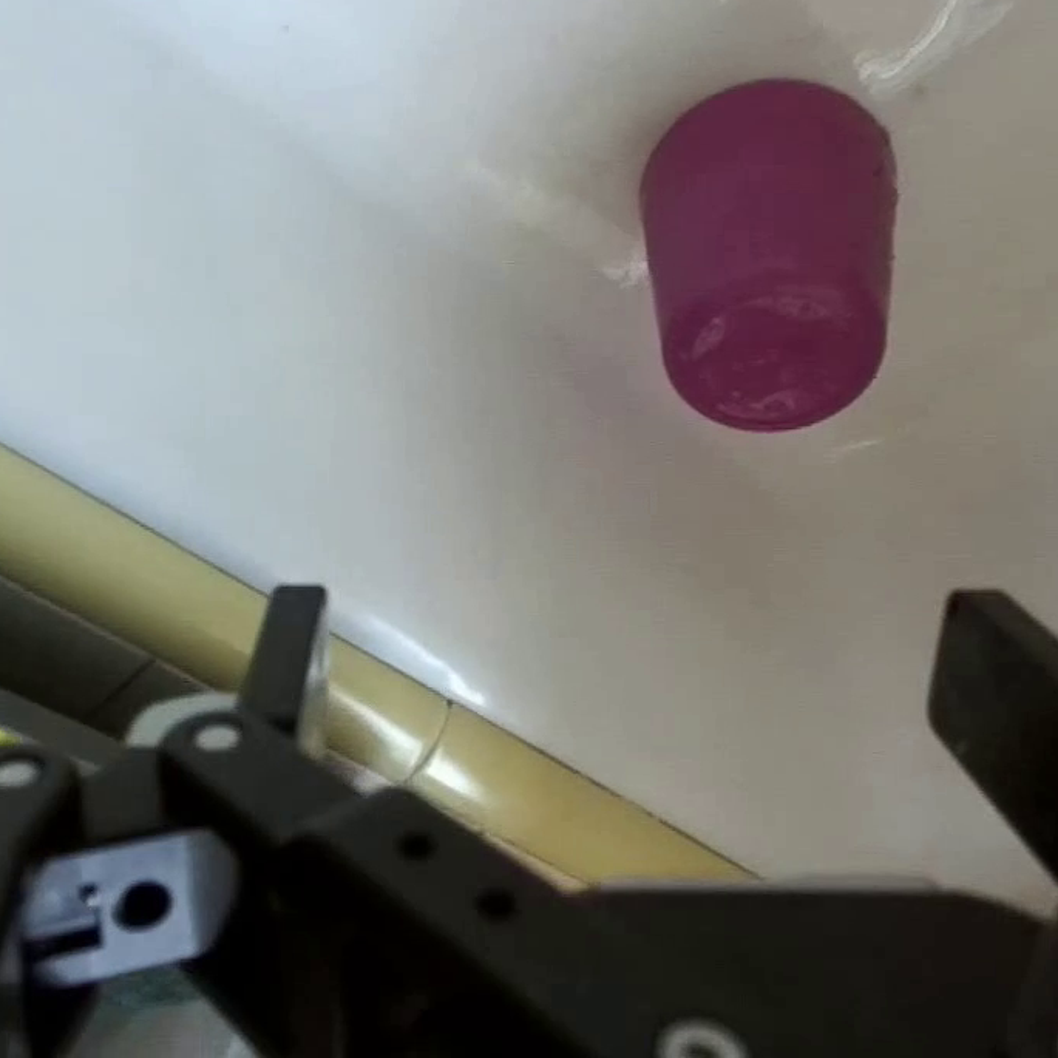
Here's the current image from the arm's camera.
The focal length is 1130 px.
width across the purple cup ... 6.4 centimeters.
longest side of the purple cup ... 10.3 centimeters.
